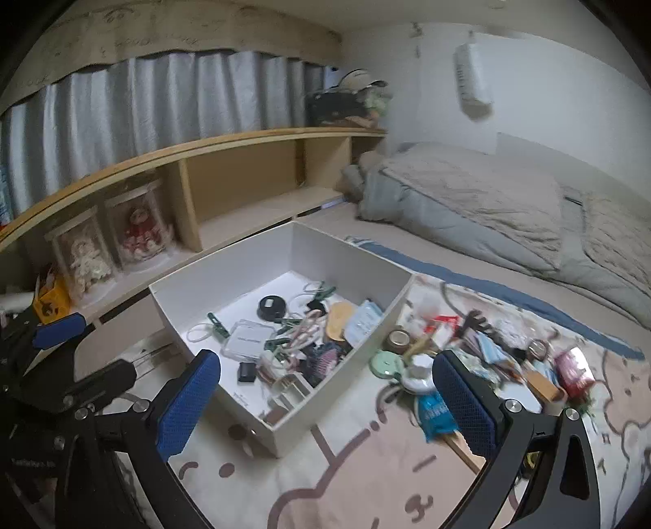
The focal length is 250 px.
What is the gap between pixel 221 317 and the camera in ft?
1.354

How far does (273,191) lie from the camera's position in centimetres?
102.8

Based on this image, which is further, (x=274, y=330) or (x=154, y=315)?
(x=154, y=315)

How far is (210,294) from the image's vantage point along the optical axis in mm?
393

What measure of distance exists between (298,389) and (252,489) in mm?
139

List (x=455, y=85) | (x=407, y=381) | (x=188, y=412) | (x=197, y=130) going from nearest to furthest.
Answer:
(x=188, y=412), (x=407, y=381), (x=197, y=130), (x=455, y=85)

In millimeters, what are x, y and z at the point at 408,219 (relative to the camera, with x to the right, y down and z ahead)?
(263, -195, 773)

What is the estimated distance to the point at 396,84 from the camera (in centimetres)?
94.3

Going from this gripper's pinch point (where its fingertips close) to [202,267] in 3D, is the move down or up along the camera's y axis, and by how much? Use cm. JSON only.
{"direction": "up", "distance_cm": 5.6}

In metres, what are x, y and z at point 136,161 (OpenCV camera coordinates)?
(-0.402, -0.249, 0.370)

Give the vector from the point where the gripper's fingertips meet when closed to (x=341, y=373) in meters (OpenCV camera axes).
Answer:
(0.013, 0.060, 0.118)

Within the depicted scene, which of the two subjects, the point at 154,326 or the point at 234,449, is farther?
the point at 154,326

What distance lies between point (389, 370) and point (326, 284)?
219 millimetres

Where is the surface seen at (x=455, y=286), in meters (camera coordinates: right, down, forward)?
(0.275, 0.014, 0.492)

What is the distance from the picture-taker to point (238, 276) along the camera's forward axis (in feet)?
1.416

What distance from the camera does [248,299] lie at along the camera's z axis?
0.458 m

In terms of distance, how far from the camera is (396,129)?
1079 millimetres

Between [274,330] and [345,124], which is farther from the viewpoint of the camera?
[345,124]

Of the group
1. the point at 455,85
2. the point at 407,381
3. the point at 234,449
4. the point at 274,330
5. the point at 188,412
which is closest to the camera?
the point at 188,412

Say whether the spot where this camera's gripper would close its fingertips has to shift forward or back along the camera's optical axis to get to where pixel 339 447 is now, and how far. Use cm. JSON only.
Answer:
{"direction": "forward", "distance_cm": 12.1}

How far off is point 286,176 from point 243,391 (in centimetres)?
97.6

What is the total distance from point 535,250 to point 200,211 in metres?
1.114

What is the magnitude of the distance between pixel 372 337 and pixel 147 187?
591 mm

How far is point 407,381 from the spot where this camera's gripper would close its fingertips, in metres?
0.211

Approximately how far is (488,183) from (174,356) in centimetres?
98.8

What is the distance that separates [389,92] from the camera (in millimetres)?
920

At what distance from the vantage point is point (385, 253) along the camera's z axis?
630mm
